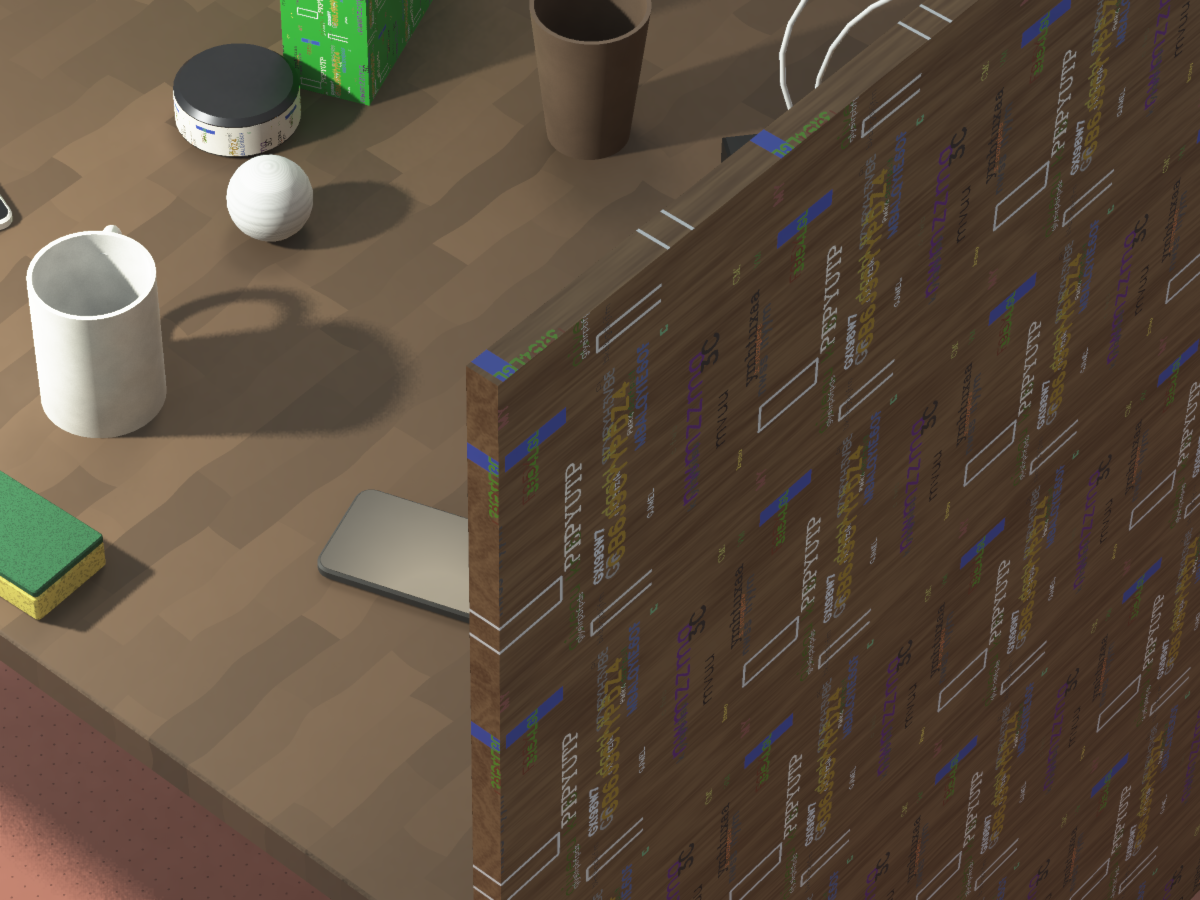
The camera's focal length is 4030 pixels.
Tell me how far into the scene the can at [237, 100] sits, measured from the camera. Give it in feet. 8.9
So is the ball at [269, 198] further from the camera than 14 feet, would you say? nope
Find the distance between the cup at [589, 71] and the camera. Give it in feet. 8.7
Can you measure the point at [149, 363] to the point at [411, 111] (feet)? 1.1
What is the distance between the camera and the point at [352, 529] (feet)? 8.1
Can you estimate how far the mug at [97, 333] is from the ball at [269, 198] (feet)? 0.7
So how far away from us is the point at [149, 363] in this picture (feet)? 8.2
